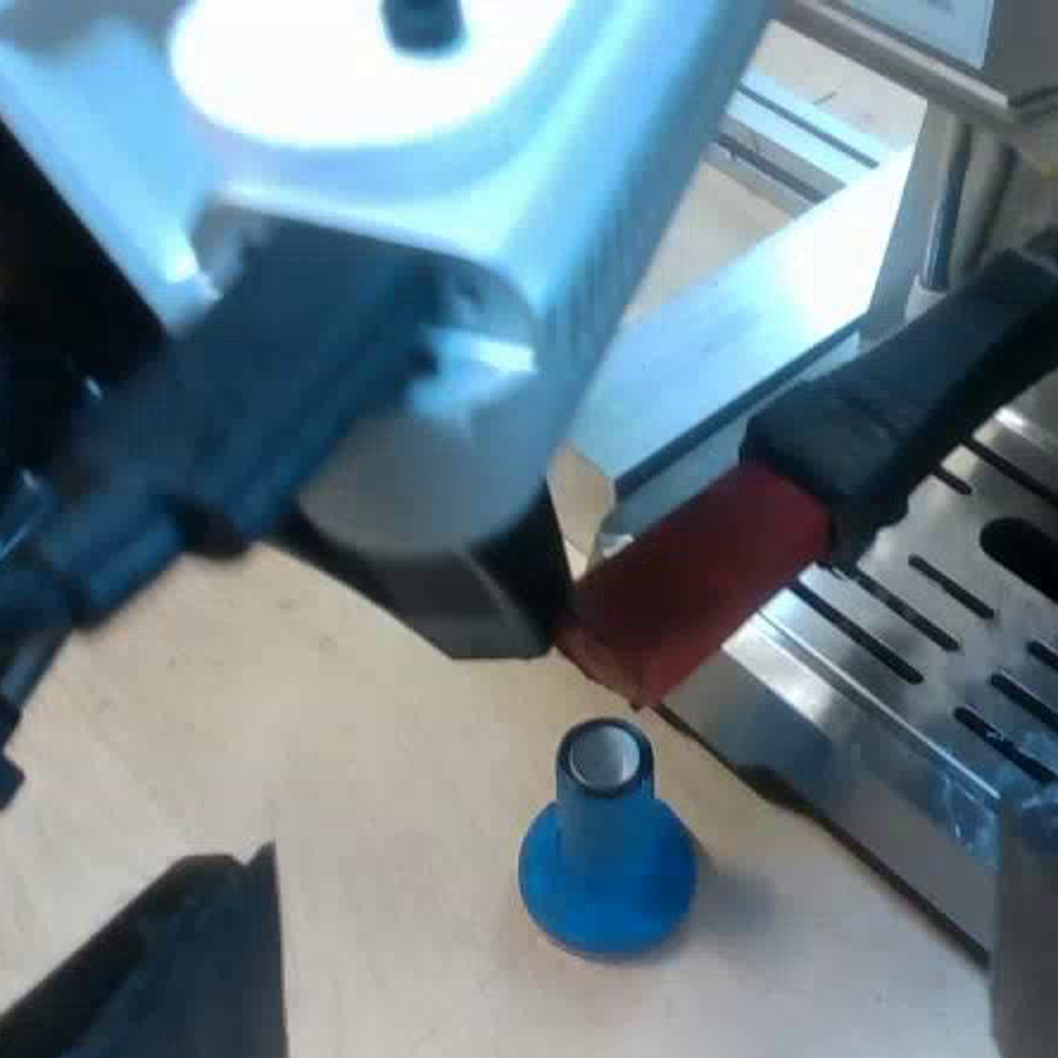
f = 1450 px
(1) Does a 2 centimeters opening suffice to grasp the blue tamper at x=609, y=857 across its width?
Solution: no
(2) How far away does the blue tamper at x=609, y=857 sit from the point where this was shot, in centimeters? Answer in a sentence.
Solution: In this image, the depth of the blue tamper at x=609, y=857 is roughly 38.0 centimeters.
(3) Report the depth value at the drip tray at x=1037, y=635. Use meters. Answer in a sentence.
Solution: The depth of the drip tray at x=1037, y=635 is 0.401 meters.
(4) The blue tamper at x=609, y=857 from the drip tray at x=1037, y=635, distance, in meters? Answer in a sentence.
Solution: Taking depth into account, the blue tamper at x=609, y=857 and the drip tray at x=1037, y=635 are 0.133 meters apart.
